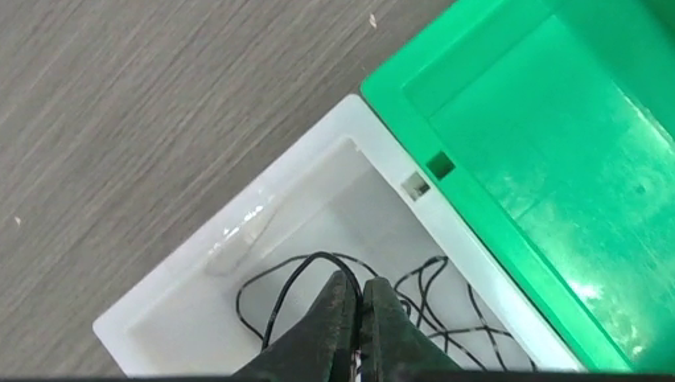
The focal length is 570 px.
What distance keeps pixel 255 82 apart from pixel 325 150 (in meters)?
0.100

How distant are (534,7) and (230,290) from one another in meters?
0.177

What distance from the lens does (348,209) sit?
25.5 centimetres

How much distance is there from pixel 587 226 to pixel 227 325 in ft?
0.545

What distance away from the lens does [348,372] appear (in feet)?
0.299

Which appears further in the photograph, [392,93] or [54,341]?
[54,341]

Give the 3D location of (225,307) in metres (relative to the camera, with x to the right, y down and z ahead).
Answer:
(-0.052, 0.055, 0.268)

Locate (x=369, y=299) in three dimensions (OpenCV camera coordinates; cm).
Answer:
(0.7, 2.3, 12.2)

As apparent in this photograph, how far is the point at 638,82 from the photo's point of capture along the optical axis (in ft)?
0.744

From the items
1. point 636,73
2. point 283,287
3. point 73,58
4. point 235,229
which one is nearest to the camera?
point 235,229

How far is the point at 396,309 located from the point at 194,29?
0.203 m

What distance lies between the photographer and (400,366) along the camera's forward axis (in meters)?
0.085

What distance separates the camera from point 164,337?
0.196 m

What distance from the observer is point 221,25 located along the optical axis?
0.270 meters

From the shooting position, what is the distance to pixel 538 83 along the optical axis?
0.236 metres

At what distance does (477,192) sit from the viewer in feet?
0.547

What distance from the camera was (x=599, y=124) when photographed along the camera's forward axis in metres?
0.230

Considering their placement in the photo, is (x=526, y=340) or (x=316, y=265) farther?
(x=316, y=265)

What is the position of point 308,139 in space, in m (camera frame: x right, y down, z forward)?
(-0.009, -0.016, 0.181)

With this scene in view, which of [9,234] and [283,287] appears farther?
[9,234]

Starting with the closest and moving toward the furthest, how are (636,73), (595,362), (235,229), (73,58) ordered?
(595,362)
(235,229)
(636,73)
(73,58)
